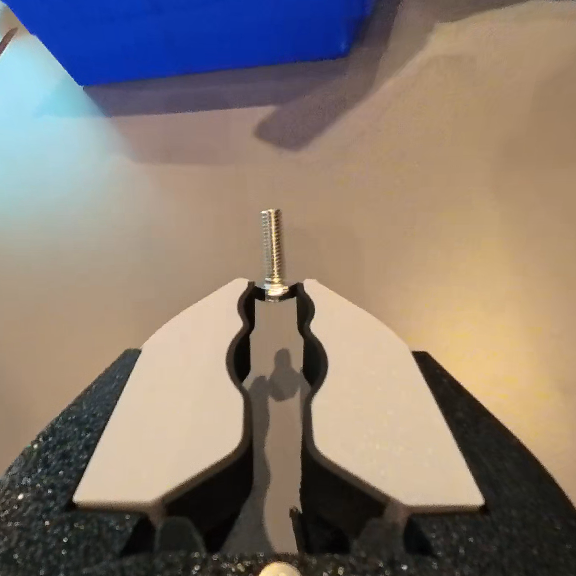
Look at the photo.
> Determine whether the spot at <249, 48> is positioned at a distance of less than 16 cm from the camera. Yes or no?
No.
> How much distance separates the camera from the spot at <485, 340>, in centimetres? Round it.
16 cm.
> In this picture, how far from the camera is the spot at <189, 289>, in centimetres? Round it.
22 cm.
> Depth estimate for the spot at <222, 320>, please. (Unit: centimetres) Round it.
10 cm.
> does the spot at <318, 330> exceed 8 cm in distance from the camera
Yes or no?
Yes.
